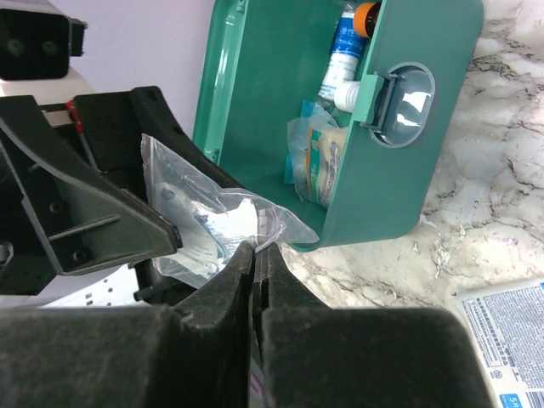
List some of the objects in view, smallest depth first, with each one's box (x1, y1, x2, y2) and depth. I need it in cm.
brown bottle: [354, 3, 381, 38]; 29.6 cm
white bottle: [334, 82, 360, 113]; 31.4 cm
green plastic box: [193, 0, 483, 251]; 32.0 cm
blue and white tube: [319, 5, 366, 101]; 32.6 cm

